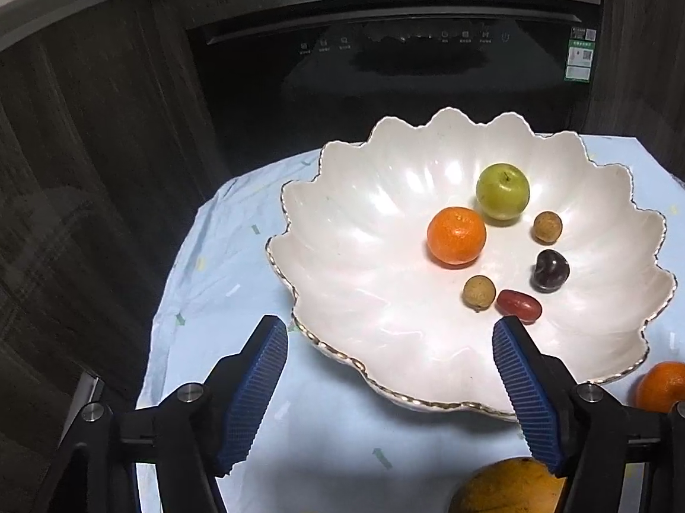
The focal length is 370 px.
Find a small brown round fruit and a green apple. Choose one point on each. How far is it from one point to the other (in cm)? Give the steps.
Small brown round fruit: at (477, 290), depth ≈ 24.1 cm
Green apple: at (500, 186), depth ≈ 28.6 cm
Offset across the image ≈ 8.2 cm
Depth offset = 28.6 - 24.1 = 4.5 cm
Total distance = √(offset across the image² + depth offset²) = √(8.2² + 4.5²) = 9.4 cm
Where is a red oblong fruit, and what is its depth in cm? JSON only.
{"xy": [510, 304], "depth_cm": 23.5}
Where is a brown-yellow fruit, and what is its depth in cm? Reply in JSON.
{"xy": [510, 499], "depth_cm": 13.5}
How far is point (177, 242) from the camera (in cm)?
47.9
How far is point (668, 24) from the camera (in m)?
0.372
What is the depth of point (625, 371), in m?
0.143
